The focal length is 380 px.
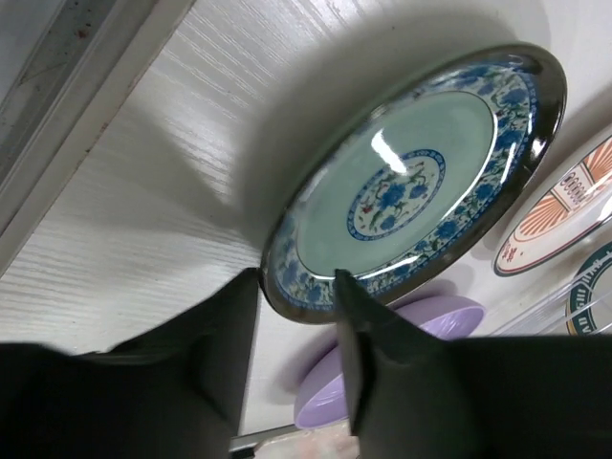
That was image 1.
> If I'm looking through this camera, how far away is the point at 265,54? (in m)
0.098 metres
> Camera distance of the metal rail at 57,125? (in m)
0.094 metres
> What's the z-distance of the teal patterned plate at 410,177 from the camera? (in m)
0.167 metres
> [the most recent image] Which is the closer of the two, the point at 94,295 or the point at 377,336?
the point at 377,336
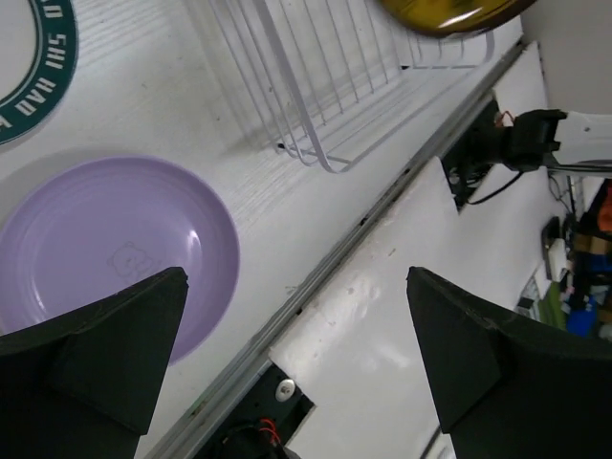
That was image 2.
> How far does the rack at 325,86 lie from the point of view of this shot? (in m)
0.447 metres
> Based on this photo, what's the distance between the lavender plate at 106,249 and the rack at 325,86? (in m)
0.300 metres
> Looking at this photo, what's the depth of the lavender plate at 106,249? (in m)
0.321 metres
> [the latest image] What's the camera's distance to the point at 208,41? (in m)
0.352 metres
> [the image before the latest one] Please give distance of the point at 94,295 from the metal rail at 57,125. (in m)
0.067 metres
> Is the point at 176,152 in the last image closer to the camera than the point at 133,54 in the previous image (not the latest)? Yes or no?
no
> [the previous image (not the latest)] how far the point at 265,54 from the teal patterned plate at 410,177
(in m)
0.092 metres
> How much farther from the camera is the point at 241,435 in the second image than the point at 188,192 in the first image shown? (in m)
0.298 metres
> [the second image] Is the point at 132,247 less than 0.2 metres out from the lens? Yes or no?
no
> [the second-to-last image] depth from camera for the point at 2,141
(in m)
0.094 metres
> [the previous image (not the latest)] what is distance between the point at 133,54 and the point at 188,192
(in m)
0.044 metres
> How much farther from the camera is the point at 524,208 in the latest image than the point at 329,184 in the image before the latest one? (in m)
0.696 metres
